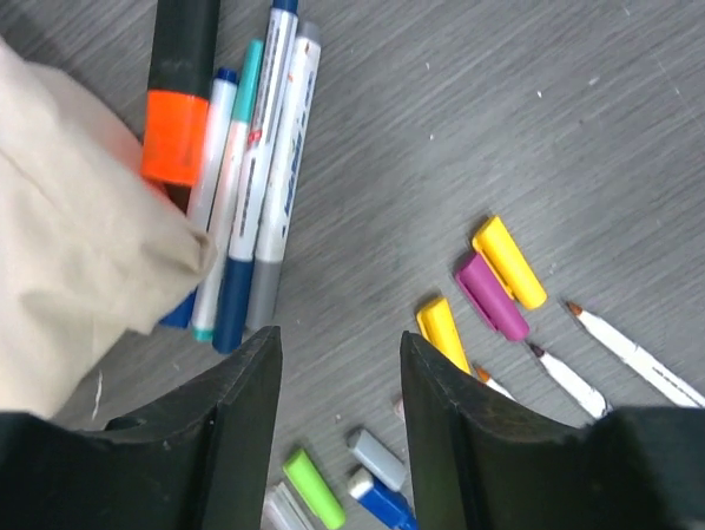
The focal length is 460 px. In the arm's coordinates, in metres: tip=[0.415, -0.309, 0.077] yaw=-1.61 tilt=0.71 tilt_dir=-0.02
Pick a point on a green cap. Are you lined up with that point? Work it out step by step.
Green cap: at (304, 477)
Going straight down, the gripper lands at: (342, 302)
Offset right in the picture: about -0.017 m
Offset up in the picture: about -0.082 m
Picture right, in the arm's axes = (cos(yaw), sin(yaw)) = (cos(-1.61), sin(-1.61)) = (-0.039, -0.999)
Picture up, in the arm's axes = (-sin(yaw), cos(yaw)) = (0.999, -0.039)
Move = offset right * picture right + offset up * picture up = -0.017 * (-0.039, -0.999) + (-0.082) * (0.999, -0.039) = (-0.081, 0.020) m
Target = tip + move = (0.415, -0.309) + (-0.081, 0.020) = (0.334, -0.289) m
Distance to move = sqrt((-0.081)^2 + 0.020^2) = 0.083 m
Lined up (within 0.02 m)? 0.083 >= 0.02, so no
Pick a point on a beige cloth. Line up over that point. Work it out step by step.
Beige cloth: at (81, 256)
Going straight down, the gripper lands at: (342, 302)
Offset right in the picture: about -0.084 m
Offset up in the picture: about 0.025 m
Picture right, in the arm's axes = (cos(yaw), sin(yaw)) = (cos(-1.61), sin(-1.61)) = (-0.039, -0.999)
Picture up, in the arm's axes = (-sin(yaw), cos(yaw)) = (0.999, -0.039)
Move = offset right * picture right + offset up * picture up = -0.084 * (-0.039, -0.999) + 0.025 * (0.999, -0.039) = (0.028, 0.083) m
Target = tip + move = (0.415, -0.309) + (0.028, 0.083) = (0.443, -0.226) m
Distance to move = sqrt(0.028^2 + 0.083^2) = 0.088 m
Lined up to begin with (within 0.02 m)? 0.088 >= 0.02, so no
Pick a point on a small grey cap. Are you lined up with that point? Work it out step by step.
Small grey cap: at (265, 280)
Going straight down, the gripper lands at: (342, 302)
Offset right in the picture: about -0.031 m
Offset up in the picture: about 0.011 m
Picture right, in the arm's axes = (cos(yaw), sin(yaw)) = (cos(-1.61), sin(-1.61)) = (-0.039, -0.999)
Picture up, in the arm's axes = (-sin(yaw), cos(yaw)) = (0.999, -0.039)
Move = offset right * picture right + offset up * picture up = -0.031 * (-0.039, -0.999) + 0.011 * (0.999, -0.039) = (0.012, 0.031) m
Target = tip + move = (0.415, -0.309) + (0.012, 0.031) = (0.427, -0.278) m
Distance to move = sqrt(0.012^2 + 0.031^2) = 0.033 m
Lined up (within 0.02 m)? 0.033 >= 0.02, so no
